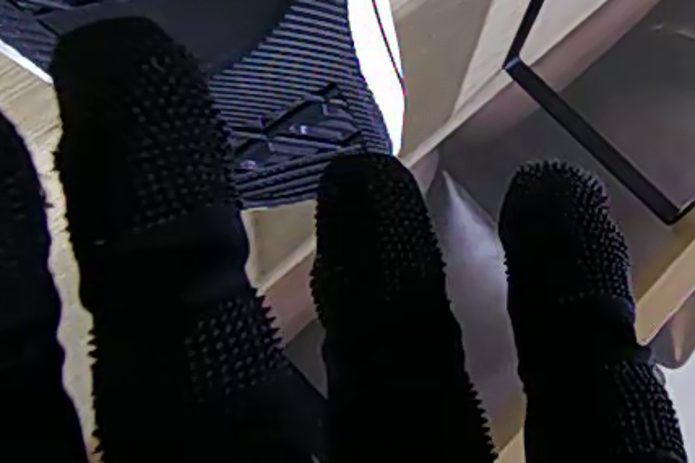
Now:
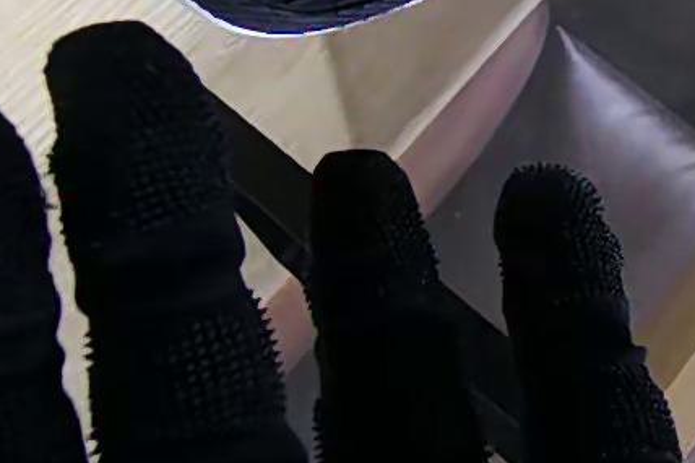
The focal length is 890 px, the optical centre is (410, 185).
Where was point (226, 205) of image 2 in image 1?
on the gripper
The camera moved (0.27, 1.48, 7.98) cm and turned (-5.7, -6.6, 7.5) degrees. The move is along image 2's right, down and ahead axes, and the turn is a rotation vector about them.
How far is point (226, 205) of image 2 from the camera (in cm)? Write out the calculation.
Same point in image 1: it moves with the camera, so can't triangulate
Estimated depth ≈ 8.5 cm
